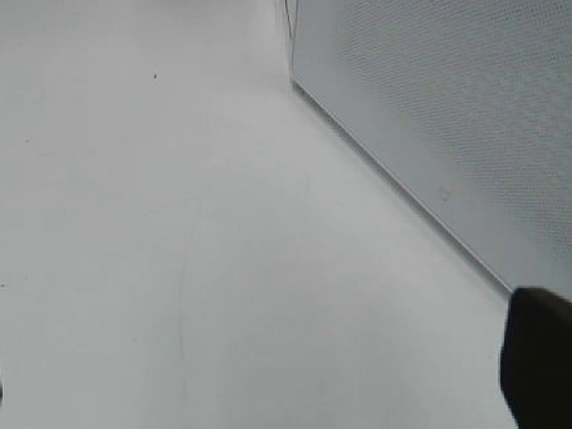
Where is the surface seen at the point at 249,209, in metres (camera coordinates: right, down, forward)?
(-0.026, -0.004, 0.457)

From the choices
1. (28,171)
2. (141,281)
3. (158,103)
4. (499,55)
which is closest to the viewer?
(499,55)

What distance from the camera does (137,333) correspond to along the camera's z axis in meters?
0.390

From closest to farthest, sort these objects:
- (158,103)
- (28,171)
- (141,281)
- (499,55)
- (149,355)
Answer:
1. (499,55)
2. (149,355)
3. (141,281)
4. (28,171)
5. (158,103)

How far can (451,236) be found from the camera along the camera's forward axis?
44.9 centimetres

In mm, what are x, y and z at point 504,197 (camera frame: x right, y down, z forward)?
(124, -10, 375)

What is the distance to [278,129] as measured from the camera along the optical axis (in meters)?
0.510

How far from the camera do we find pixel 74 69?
1.789 ft

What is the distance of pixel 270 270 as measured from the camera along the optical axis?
1.391 feet

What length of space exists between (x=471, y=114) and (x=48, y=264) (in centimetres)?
28.0

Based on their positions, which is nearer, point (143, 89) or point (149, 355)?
point (149, 355)

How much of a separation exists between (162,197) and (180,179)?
0.021 meters

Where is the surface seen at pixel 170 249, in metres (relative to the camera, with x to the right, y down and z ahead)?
(-0.078, 0.024, 0.430)

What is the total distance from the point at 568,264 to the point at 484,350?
0.077 meters

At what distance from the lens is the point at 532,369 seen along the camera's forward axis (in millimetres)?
116

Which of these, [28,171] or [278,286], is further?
[28,171]

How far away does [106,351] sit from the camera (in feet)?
1.251

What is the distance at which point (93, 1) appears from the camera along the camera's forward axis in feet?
1.993

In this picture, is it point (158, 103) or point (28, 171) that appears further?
point (158, 103)

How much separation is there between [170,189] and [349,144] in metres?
0.144

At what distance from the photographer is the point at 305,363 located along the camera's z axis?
0.384 metres

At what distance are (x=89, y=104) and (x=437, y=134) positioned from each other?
0.918 ft

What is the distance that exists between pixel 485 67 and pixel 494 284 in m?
0.148
